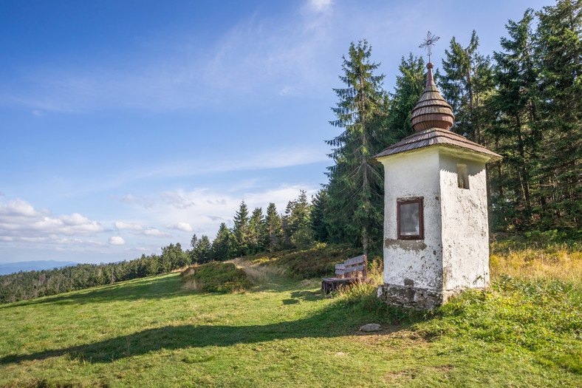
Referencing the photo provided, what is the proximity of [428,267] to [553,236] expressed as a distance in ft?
38.0

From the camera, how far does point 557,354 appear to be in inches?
184

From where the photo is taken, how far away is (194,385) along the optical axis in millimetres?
4953

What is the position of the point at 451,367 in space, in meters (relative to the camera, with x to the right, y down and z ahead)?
(2.68, 2.90, 4.74)

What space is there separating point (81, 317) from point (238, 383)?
31.3 ft

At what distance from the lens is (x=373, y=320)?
792 cm

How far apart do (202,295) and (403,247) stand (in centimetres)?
1078

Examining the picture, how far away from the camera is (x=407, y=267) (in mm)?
7961

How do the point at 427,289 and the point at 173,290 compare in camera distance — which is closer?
the point at 427,289

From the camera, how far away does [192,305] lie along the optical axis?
12.2m

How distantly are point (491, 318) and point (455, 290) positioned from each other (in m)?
1.14

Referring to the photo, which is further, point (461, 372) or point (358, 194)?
point (358, 194)

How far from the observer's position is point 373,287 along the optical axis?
994 cm

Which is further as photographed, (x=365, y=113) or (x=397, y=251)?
(x=365, y=113)

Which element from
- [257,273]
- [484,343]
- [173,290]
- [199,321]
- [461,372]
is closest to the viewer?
[461,372]

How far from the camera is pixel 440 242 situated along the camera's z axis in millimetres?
7371

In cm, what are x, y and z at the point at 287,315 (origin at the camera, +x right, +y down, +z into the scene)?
(-11, 399, 930)

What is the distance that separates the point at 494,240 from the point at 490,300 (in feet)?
37.8

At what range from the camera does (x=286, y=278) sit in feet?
65.0

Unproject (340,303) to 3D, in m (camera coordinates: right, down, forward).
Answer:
(1.67, 3.72, 9.66)

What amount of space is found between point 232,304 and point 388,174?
8176 mm

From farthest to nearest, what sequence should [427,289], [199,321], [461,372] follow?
[199,321] → [427,289] → [461,372]

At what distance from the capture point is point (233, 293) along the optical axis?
1501cm
